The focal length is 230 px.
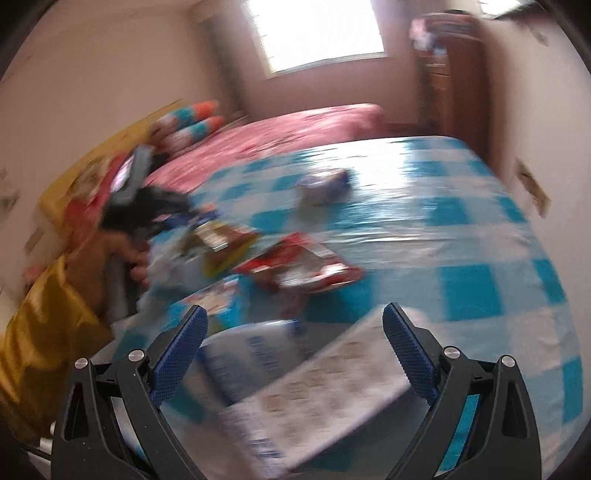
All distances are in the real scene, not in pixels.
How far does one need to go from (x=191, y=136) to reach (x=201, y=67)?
1457mm

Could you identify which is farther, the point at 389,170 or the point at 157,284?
the point at 389,170

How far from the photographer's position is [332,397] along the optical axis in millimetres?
104

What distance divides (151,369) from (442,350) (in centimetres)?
10.7

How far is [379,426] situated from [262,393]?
77mm

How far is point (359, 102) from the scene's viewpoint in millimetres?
2114

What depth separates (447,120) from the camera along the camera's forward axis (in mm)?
1092

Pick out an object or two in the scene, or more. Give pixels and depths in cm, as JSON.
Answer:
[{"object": "carton", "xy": [321, 402], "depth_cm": 10.4}]

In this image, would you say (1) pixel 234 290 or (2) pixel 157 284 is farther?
(2) pixel 157 284

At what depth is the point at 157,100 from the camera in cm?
183.0

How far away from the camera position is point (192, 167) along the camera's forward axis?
116.5 centimetres

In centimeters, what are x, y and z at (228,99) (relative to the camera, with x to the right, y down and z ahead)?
(-95.0, -199.0, 255.8)

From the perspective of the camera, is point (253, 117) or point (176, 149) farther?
point (253, 117)

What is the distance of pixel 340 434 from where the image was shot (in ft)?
0.270

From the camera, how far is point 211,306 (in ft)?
0.551

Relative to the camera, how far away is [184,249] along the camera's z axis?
0.872 feet

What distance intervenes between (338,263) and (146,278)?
0.671 feet

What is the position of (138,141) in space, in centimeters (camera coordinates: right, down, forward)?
(-162.4, -104.4, 172.9)
